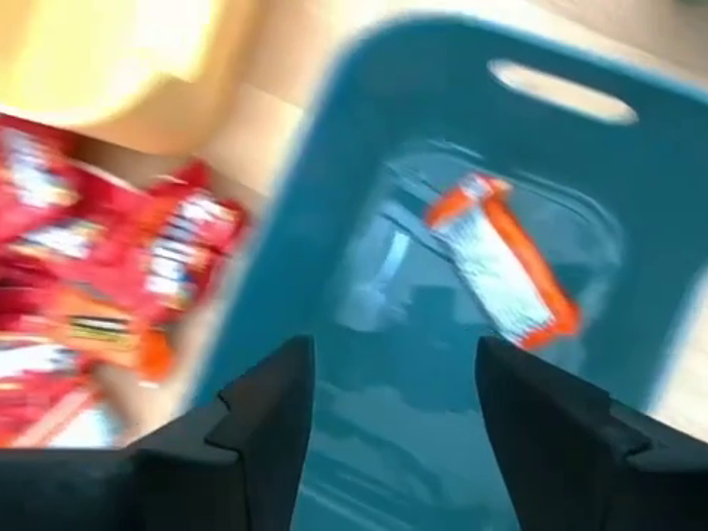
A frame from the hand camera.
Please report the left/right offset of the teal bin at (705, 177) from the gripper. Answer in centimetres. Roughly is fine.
11 centimeters to the right
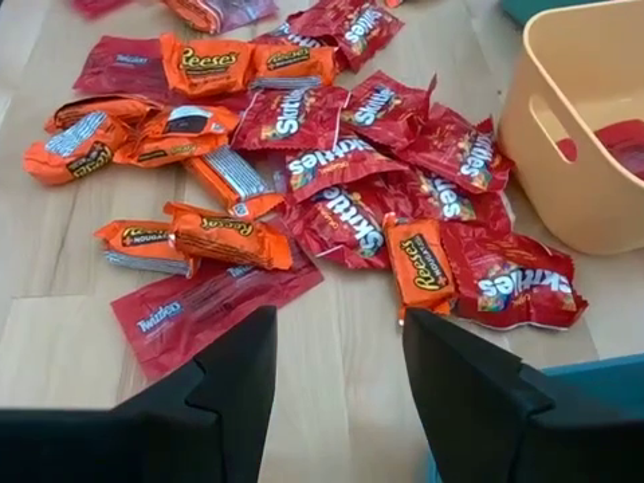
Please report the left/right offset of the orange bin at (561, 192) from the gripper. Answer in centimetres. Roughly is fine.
14 centimeters to the right
